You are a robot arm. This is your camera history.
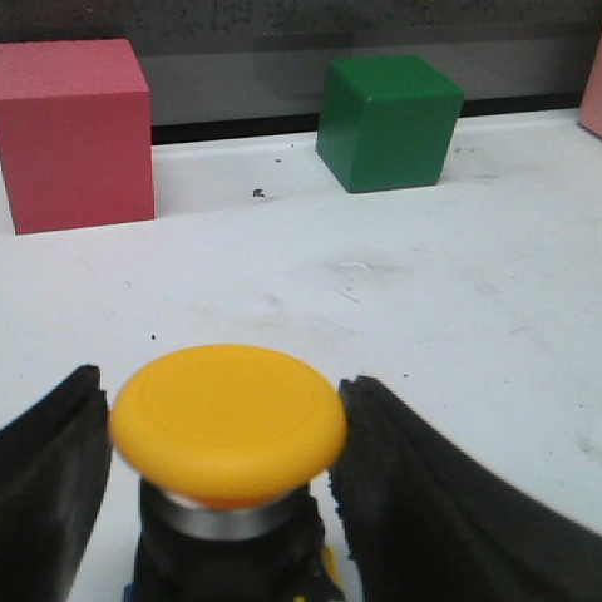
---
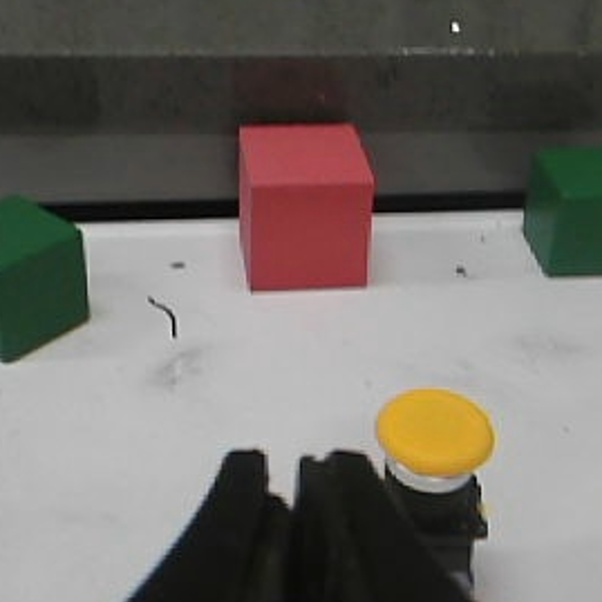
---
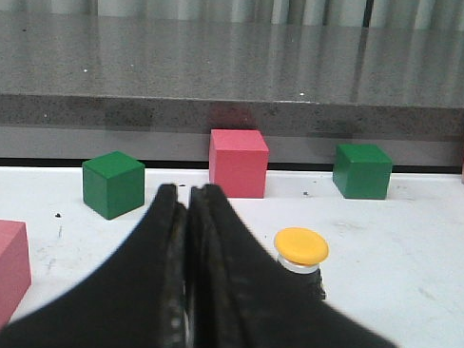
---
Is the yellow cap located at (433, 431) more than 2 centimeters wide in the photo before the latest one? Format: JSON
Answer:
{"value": true}
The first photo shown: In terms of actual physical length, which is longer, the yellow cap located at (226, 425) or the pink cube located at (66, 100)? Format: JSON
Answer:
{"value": "pink cube"}
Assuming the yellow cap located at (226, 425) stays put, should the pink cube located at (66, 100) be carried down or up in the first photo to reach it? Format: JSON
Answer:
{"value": "down"}
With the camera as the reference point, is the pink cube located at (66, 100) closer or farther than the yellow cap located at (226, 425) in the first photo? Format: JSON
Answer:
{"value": "farther"}
